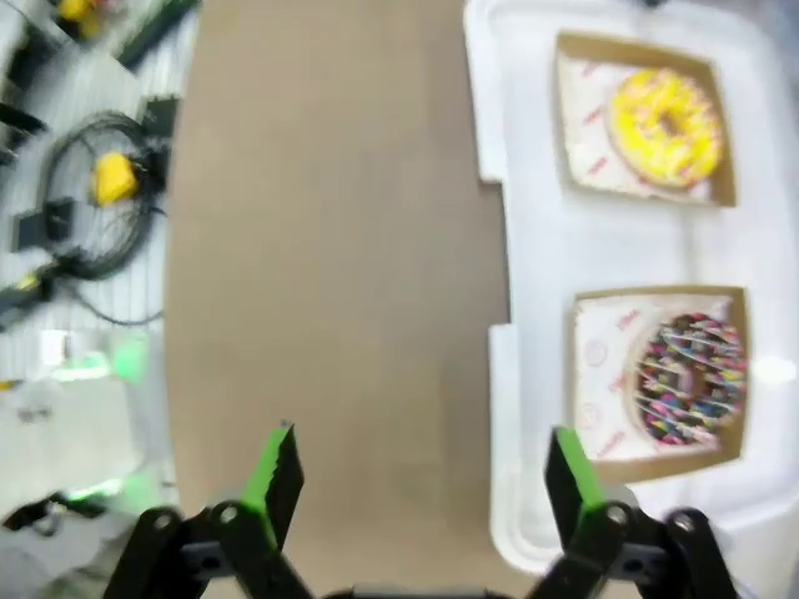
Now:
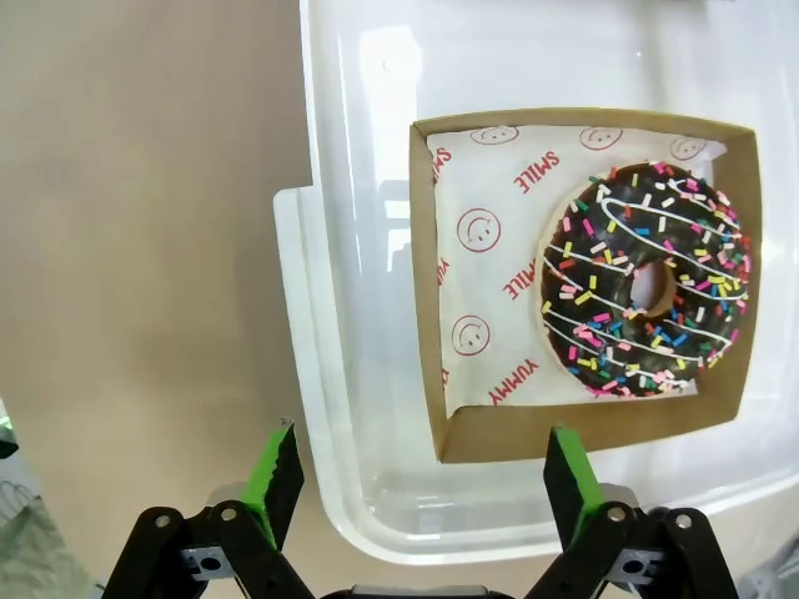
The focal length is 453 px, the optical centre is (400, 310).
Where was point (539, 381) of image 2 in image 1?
[625, 443]
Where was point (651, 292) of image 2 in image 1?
[690, 384]
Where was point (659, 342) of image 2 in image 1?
[694, 409]
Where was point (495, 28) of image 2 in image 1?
[606, 235]
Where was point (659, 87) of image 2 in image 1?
[695, 265]
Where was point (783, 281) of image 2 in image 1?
[768, 374]
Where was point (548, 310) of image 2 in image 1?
[636, 395]
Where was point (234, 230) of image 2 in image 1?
[445, 347]
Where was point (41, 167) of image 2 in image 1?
[277, 280]
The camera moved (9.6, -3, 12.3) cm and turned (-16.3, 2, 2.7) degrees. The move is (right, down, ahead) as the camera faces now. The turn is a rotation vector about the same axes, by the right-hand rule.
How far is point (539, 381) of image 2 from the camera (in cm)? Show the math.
Match in image 1: (625, 443)
Lens distortion: too large to triangulate
Depth ~ 19.7 cm
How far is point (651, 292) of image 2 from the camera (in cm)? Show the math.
Match in image 1: (690, 384)
Lens distortion: too large to triangulate
Depth ~ 16.3 cm
